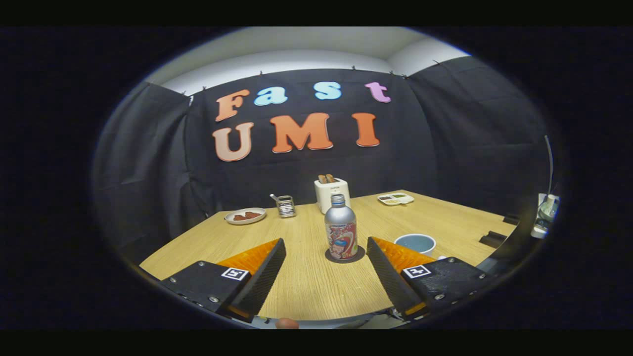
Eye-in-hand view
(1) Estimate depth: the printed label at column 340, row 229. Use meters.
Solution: approx. 0.307 meters
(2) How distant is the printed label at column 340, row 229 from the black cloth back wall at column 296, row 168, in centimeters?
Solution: approx. 67.3 centimeters
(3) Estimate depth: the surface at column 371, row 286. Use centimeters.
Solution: approx. 22.4 centimeters
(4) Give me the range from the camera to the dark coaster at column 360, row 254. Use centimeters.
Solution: approx. 33.6 centimeters
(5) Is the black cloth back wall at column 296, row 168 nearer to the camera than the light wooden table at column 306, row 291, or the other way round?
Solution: the light wooden table
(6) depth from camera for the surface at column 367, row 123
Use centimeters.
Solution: approx. 89.2 centimeters
